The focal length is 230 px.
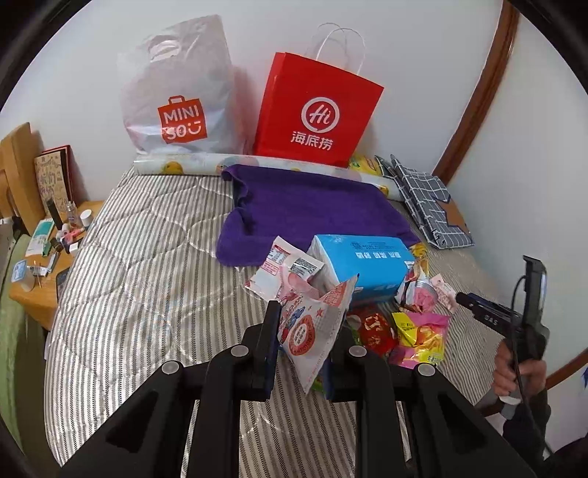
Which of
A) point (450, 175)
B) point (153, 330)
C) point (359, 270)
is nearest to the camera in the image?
point (153, 330)

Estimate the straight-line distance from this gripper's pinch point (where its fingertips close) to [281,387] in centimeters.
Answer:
11.6

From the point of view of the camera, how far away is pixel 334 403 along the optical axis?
0.623 feet

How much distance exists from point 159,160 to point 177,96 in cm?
12.7

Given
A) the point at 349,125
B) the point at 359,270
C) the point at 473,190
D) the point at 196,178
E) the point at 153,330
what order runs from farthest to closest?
the point at 473,190 > the point at 349,125 > the point at 196,178 > the point at 359,270 > the point at 153,330

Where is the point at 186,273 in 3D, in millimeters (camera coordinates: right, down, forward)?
(-137, 27, 251)

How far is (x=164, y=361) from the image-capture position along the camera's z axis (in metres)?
0.17

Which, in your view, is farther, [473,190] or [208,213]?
[473,190]

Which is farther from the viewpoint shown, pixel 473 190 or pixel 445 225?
pixel 473 190

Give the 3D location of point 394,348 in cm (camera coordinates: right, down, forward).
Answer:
(11.4, 11.6, 23.4)

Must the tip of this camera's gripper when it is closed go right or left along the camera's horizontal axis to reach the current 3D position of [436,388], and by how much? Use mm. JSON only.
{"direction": "right", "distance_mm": 43}

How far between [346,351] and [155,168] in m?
0.45

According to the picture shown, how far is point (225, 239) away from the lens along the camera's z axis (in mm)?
270

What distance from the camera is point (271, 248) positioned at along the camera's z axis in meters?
0.28

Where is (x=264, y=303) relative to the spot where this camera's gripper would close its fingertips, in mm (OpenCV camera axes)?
(-40, 27, 125)

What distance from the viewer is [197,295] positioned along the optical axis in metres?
0.24

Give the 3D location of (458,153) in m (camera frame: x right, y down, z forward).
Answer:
(0.600, -0.366, 0.632)

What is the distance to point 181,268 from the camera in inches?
9.96

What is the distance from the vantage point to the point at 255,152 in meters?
0.49

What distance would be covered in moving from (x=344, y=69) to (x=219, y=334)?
61.8cm

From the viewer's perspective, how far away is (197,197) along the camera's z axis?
0.36 m

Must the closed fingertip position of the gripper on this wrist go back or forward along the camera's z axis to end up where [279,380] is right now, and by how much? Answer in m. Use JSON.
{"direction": "forward", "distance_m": 0.064}

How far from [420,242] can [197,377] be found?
422 mm

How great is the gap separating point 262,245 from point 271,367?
0.21 meters

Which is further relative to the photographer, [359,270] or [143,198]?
[143,198]

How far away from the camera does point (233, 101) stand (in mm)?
354

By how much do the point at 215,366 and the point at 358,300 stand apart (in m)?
0.22
